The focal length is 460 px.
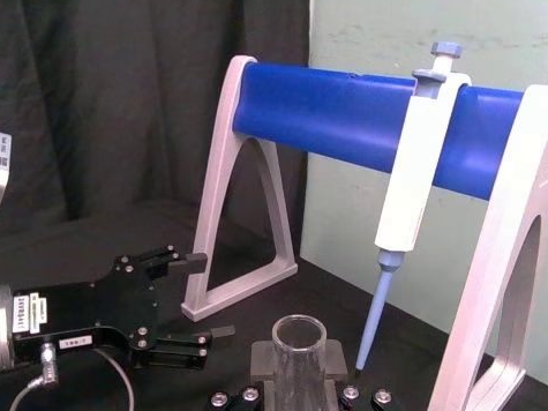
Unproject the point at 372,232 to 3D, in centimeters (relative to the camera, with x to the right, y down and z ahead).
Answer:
(19.7, 5.5, 92.1)

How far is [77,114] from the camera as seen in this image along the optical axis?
701 mm

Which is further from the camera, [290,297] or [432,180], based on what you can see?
[290,297]

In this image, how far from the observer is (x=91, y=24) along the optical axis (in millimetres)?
664

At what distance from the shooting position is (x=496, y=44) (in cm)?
65.4

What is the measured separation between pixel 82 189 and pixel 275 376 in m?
0.693

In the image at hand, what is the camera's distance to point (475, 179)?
0.296 meters

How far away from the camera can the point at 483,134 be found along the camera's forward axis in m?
0.293

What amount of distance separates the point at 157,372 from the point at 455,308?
23.62 inches

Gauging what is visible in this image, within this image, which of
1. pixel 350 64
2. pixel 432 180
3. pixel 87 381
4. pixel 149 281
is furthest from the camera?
pixel 350 64

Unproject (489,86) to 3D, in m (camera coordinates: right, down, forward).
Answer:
(0.318, -0.176, 0.676)

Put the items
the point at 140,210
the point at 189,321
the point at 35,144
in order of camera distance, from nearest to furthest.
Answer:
the point at 189,321 → the point at 35,144 → the point at 140,210

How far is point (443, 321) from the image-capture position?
2.817ft

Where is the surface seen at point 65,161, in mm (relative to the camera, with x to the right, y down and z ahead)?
(-334, -71, 715)

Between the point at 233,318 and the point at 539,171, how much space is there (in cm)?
34.5

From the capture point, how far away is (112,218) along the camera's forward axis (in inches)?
29.40

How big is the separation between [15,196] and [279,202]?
416 mm

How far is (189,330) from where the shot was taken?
19.30 inches

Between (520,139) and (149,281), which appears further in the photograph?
(149,281)

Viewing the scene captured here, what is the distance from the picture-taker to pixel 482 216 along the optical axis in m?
0.742

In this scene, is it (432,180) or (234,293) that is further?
(234,293)

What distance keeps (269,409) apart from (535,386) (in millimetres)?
399

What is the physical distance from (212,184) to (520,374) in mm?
344
